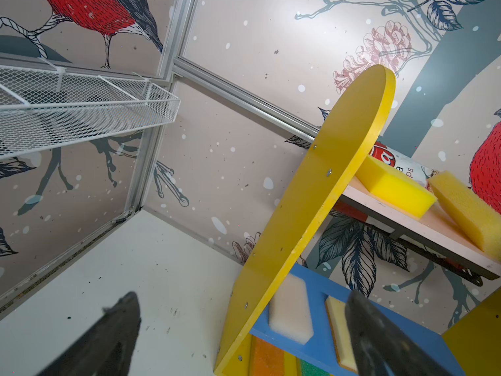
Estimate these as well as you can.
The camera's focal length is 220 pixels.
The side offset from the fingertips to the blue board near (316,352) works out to 0.129 m to the right.
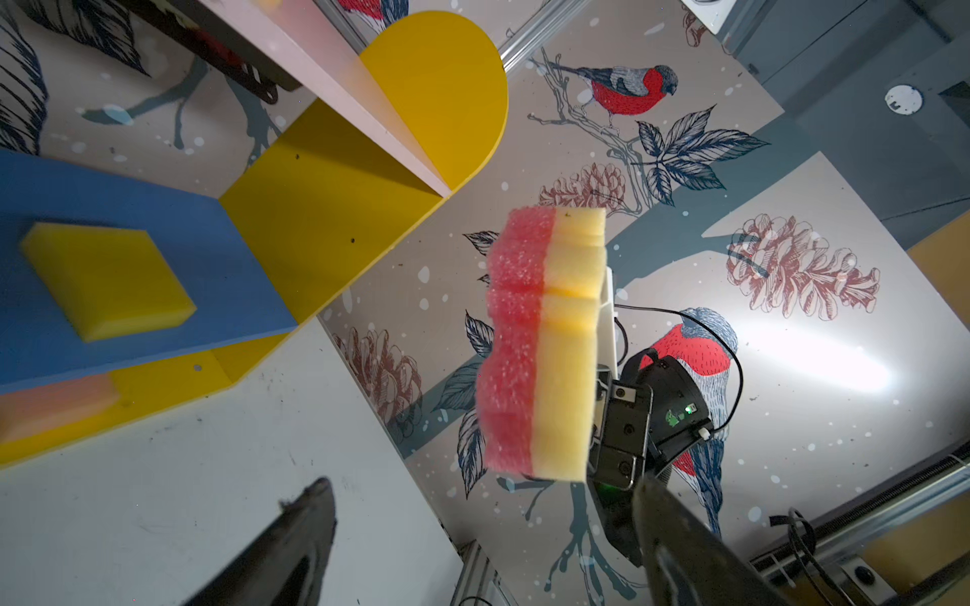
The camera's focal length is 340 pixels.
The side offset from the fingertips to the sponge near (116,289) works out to 0.282 m to the left.
